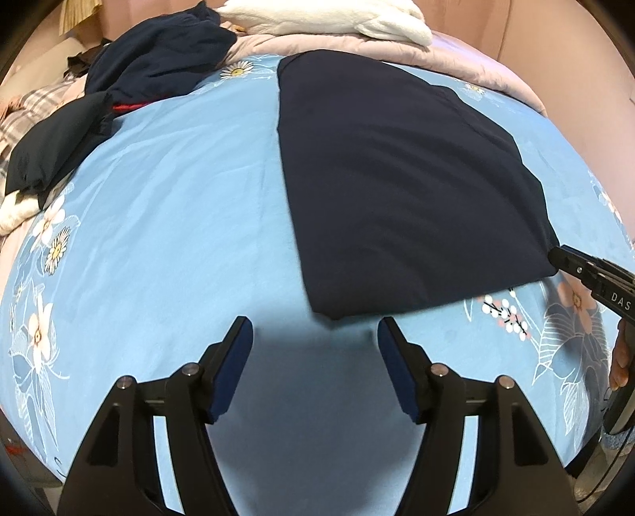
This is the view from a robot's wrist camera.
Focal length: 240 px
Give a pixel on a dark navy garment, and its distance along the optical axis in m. (397, 178), 0.153 meters
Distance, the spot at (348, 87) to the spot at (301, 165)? 0.116 meters.
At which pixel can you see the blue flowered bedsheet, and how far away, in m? (178, 198), 0.189 meters
